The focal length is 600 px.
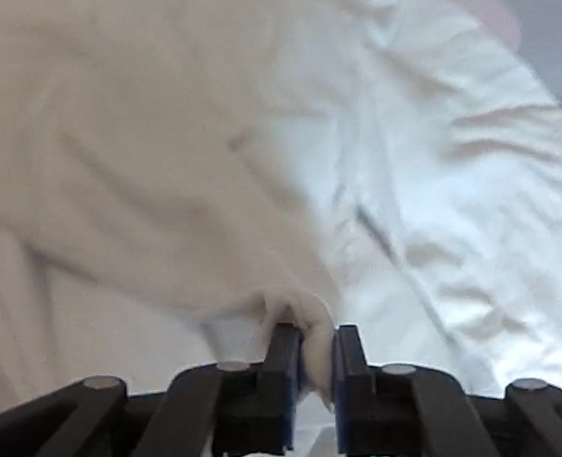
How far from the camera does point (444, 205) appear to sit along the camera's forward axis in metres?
0.306

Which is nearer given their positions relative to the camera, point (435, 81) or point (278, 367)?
point (278, 367)

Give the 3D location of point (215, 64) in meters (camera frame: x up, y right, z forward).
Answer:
(0.079, -0.032, 0.285)

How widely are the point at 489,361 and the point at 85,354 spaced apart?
0.192 metres

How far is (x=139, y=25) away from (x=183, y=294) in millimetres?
140

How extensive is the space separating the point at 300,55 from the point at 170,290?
5.12 inches

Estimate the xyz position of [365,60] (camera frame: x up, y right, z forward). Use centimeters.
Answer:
(8.6, 4.3, 29.9)

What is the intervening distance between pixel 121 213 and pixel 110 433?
17.6cm

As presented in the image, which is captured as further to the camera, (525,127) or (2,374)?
(525,127)

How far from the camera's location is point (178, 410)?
8.4 centimetres

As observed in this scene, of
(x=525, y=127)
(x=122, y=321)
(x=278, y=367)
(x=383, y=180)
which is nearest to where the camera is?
(x=278, y=367)

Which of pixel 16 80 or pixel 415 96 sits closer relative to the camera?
pixel 16 80

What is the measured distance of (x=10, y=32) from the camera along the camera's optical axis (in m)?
0.272

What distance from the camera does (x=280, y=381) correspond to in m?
0.101

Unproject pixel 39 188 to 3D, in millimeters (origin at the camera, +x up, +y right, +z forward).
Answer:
(17, -107, 252)

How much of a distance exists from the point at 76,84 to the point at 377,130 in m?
0.147

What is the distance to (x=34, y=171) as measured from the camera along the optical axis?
0.254 meters

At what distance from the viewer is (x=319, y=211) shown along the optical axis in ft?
0.907

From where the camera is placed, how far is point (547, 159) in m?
0.333

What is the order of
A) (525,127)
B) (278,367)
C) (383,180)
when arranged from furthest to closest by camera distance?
(525,127), (383,180), (278,367)

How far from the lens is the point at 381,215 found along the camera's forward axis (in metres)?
0.291

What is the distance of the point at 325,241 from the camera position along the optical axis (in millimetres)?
277

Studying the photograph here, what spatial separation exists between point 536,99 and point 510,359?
6.69 inches
